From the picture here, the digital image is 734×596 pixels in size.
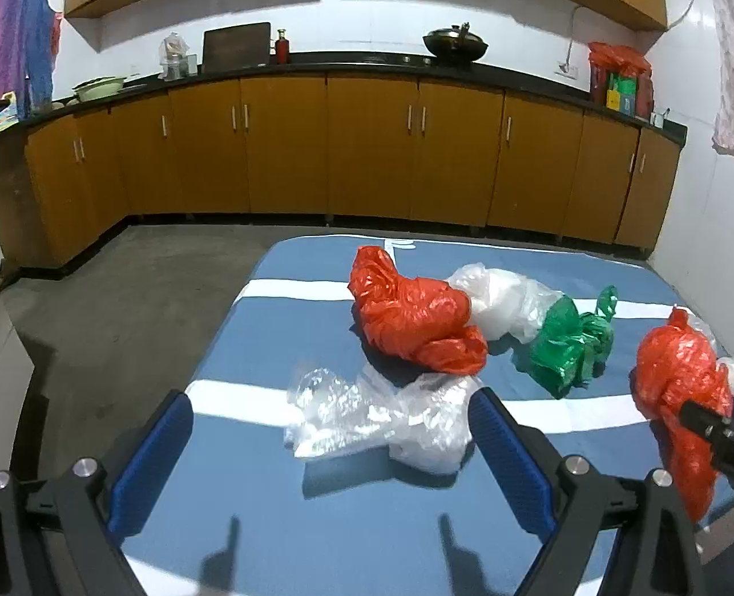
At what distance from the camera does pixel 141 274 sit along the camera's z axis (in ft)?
4.104

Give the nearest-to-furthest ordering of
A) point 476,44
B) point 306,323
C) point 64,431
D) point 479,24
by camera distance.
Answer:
point 306,323
point 64,431
point 476,44
point 479,24

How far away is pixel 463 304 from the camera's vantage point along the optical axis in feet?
0.692

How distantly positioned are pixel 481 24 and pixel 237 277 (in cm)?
186.3

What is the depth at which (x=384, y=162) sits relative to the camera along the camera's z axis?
4.720 feet

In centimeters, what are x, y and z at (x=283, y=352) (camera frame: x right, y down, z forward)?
(-6.0, 4.0, 24.7)

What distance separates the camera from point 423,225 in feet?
5.449

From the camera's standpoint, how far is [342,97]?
1.278 meters

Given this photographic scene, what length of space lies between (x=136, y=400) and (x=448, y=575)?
3.012 feet

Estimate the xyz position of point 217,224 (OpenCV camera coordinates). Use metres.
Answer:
(-0.764, -0.384, 1.668)

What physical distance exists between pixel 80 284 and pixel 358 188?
1.336 meters

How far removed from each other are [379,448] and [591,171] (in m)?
1.754

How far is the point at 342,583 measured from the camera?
11.9cm

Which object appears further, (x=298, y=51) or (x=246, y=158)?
(x=298, y=51)

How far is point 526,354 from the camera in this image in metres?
0.255

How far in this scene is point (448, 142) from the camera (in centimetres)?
137.0

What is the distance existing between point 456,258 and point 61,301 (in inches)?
60.13

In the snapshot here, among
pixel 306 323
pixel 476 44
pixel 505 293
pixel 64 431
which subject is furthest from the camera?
pixel 476 44

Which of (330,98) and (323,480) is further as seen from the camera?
(330,98)

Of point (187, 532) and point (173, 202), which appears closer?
point (187, 532)

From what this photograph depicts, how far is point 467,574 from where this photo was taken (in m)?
0.123

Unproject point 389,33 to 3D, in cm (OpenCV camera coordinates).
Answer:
(16.1, -143.4, 151.3)

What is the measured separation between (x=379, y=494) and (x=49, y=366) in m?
1.216
